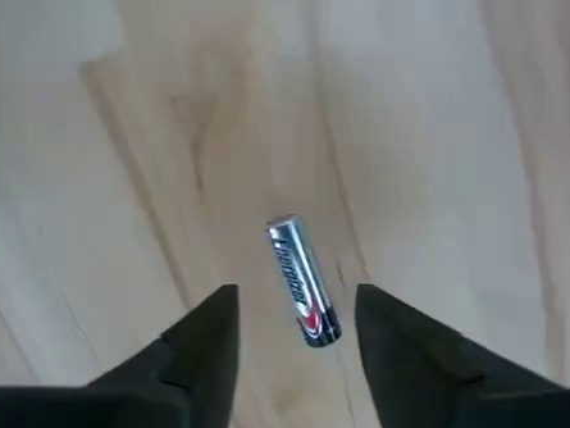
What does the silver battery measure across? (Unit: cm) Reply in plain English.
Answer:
Measured across, the silver battery comes to 1.3 cm.
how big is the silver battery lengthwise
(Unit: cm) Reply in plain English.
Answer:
Based on the photo, the length of the silver battery is estimated at 5.1 cm.
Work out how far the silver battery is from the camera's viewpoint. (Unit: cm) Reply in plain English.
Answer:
The camera is separated from the silver battery by 15.5 cm.
